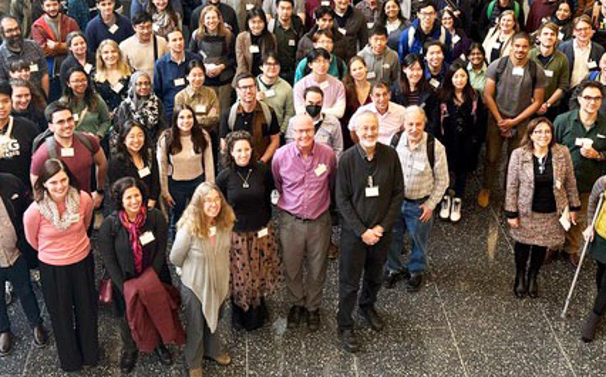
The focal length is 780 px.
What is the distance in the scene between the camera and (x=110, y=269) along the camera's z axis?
501 centimetres

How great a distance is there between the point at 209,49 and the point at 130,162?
2.03m

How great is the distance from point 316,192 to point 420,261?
1395 mm

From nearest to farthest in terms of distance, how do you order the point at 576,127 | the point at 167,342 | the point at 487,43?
the point at 167,342 → the point at 576,127 → the point at 487,43

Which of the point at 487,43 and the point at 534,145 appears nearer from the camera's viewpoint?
the point at 534,145

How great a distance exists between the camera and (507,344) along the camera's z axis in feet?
19.2

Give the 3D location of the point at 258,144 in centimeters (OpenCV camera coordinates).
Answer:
(-37, -37, 645)

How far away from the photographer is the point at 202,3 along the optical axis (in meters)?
9.02

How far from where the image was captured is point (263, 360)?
18.5 ft

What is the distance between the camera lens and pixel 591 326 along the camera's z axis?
19.4ft

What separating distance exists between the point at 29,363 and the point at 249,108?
2.56 meters

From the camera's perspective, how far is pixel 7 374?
5.46 meters

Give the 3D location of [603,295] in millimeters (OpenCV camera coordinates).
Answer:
(2186, 774, 5835)

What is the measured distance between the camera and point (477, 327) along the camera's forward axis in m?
6.03

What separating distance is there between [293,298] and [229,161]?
1.25 meters

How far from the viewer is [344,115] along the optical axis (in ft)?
23.0

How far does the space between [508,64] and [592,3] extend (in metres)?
3.17

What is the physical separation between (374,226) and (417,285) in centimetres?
122

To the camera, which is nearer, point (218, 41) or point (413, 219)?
point (413, 219)

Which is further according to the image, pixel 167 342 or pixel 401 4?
pixel 401 4

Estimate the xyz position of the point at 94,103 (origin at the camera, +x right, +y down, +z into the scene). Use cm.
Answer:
(-177, -72, 650)

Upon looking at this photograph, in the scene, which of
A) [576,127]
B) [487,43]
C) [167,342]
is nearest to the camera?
[167,342]

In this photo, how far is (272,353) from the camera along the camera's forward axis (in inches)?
225
